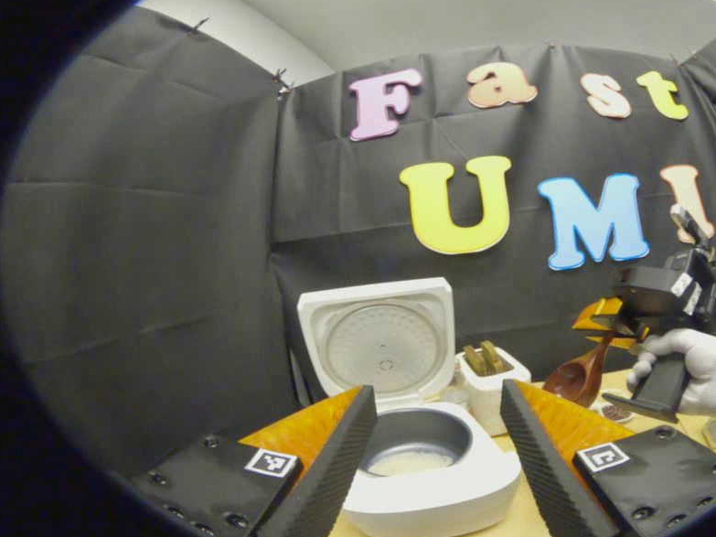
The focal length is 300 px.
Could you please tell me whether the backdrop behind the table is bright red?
No, the backdrop is black.
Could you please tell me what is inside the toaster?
Two slices of what looks like toast are in the toaster.
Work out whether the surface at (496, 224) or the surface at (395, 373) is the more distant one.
the surface at (496, 224)
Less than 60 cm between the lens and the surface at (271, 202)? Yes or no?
no
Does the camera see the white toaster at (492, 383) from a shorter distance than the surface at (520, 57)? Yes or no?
yes
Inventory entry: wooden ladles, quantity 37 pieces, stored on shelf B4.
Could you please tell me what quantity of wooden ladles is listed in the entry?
37 pieces
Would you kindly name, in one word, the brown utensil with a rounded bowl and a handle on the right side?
Spoon
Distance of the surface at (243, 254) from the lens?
96.2 cm
